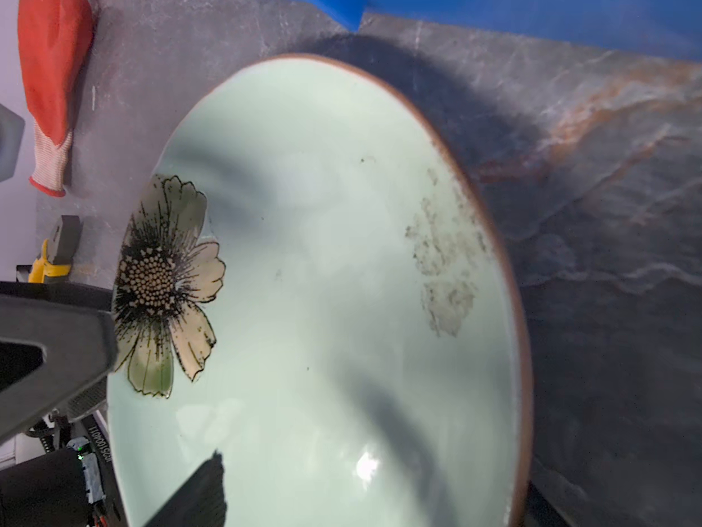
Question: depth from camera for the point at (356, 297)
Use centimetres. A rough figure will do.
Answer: 12 centimetres.

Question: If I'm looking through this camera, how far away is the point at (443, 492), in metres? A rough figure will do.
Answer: 0.10 metres.

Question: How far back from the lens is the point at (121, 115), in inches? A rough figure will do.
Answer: 10 inches.

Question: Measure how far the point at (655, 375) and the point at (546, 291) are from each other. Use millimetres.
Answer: 28 millimetres.

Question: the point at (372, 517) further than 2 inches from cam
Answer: Yes.

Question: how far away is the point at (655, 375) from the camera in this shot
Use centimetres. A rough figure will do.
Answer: 8 centimetres.

